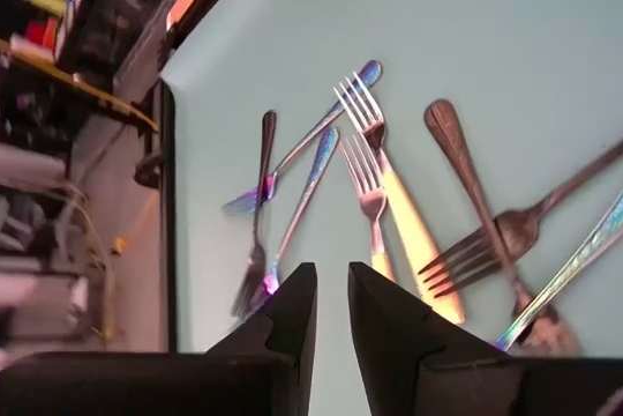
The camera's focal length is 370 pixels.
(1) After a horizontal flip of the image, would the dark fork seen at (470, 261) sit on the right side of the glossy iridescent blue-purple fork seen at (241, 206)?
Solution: no
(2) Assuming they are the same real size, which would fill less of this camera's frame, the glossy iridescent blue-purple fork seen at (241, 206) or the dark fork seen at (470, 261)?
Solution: the glossy iridescent blue-purple fork
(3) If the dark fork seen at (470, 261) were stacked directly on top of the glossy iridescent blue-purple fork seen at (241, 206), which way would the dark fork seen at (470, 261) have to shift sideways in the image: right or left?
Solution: left
